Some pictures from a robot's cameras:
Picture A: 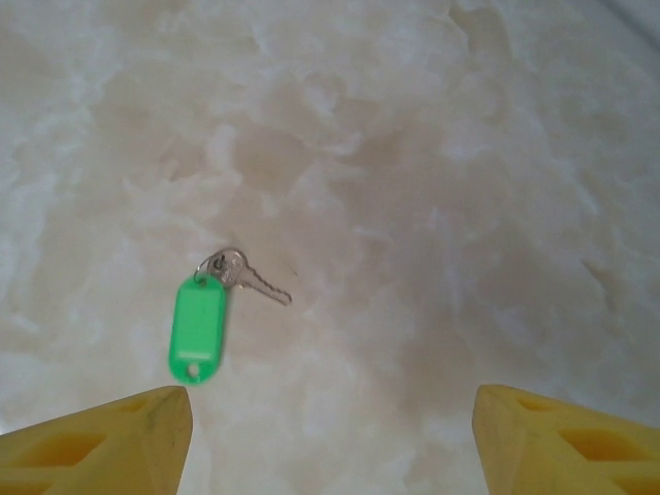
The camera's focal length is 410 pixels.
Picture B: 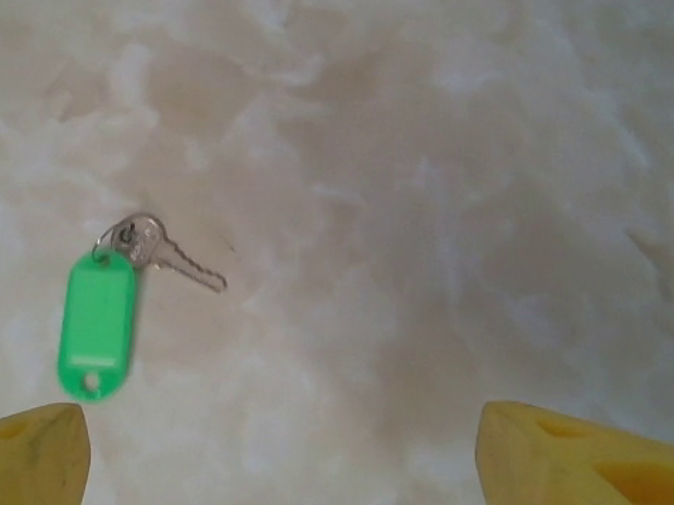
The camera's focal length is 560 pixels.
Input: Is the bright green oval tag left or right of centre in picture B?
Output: Left
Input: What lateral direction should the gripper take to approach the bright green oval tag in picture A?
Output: Left
